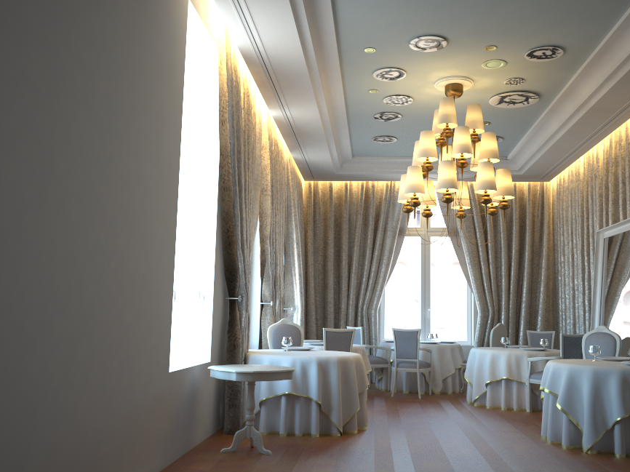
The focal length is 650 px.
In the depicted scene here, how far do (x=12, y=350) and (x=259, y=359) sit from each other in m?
4.19

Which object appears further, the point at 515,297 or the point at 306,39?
the point at 515,297

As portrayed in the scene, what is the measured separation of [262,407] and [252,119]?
350 cm

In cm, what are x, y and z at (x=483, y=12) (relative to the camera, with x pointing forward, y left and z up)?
(646, -169, 224)

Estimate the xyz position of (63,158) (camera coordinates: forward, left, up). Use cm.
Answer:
(350, 136, 42)

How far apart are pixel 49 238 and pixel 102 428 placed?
1.38 m

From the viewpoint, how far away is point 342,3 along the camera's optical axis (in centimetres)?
634

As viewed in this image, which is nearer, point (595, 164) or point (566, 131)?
point (566, 131)

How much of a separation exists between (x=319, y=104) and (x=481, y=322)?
19.9 ft

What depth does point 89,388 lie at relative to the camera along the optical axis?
12.6 ft

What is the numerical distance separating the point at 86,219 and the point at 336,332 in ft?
18.3

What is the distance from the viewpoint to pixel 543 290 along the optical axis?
12593 mm

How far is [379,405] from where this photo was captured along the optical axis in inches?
370

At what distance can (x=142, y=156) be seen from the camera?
4.69 m

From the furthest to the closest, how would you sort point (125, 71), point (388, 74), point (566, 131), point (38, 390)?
1. point (566, 131)
2. point (388, 74)
3. point (125, 71)
4. point (38, 390)

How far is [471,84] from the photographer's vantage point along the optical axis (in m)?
8.33

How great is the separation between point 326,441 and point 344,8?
437 centimetres

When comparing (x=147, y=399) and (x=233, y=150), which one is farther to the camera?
(x=233, y=150)

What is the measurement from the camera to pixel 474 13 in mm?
6480

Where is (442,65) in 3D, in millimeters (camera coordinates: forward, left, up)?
(7809, -1549, 2074)

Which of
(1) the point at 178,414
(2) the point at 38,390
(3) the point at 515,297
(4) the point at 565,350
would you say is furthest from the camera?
(3) the point at 515,297

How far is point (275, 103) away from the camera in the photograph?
8.59m

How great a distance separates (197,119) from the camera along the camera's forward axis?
23.1ft
